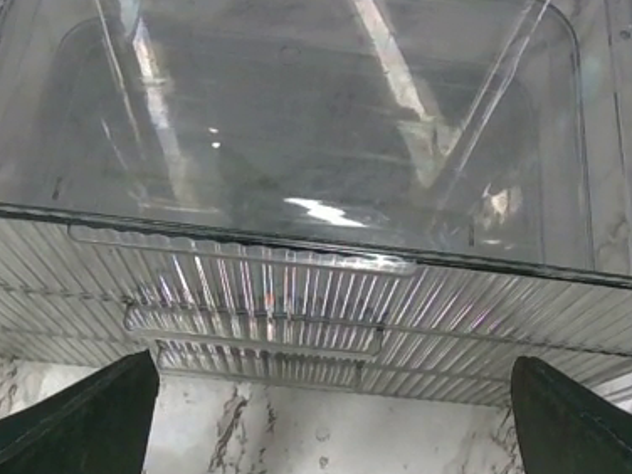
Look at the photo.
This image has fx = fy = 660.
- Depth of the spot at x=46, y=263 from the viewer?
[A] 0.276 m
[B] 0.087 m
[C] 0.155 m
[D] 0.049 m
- C
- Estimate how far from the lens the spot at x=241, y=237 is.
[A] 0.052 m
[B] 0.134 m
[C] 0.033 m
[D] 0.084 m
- B
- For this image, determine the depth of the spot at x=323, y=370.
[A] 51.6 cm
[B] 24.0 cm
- B
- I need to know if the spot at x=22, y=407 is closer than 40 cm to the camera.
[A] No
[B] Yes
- B
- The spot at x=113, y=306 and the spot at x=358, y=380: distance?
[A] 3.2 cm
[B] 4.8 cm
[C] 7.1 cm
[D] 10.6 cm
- D
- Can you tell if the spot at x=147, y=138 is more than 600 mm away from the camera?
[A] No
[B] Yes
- A
